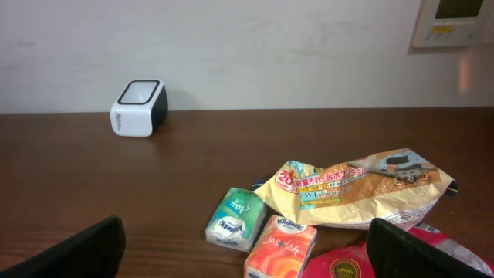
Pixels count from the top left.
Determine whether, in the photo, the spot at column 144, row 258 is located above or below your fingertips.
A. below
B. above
A
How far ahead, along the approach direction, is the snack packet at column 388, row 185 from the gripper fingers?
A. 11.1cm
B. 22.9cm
A
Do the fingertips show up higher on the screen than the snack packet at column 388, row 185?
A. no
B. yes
A
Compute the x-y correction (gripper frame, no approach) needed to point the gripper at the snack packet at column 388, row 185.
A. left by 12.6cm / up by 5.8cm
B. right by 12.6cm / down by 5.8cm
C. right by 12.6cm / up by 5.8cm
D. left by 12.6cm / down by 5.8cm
B
